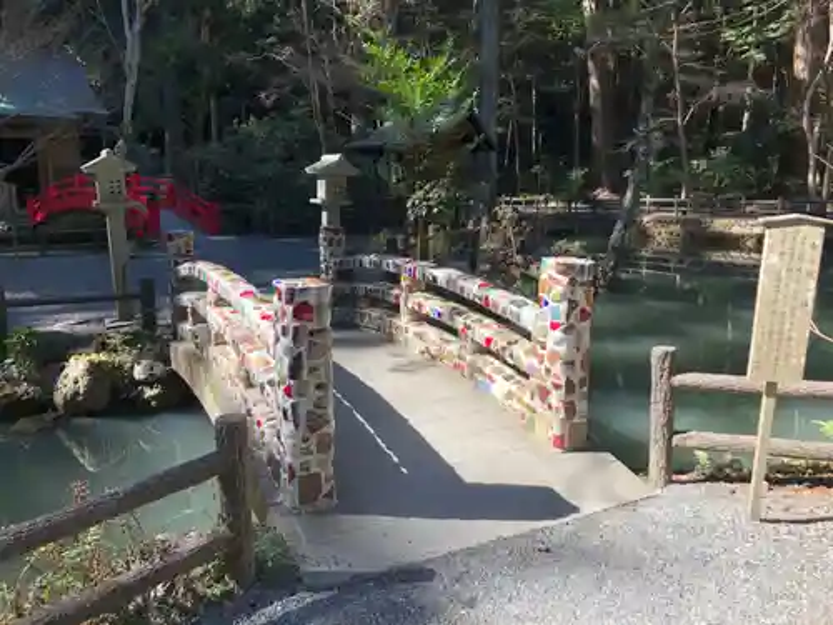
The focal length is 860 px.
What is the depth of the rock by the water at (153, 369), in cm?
847.7
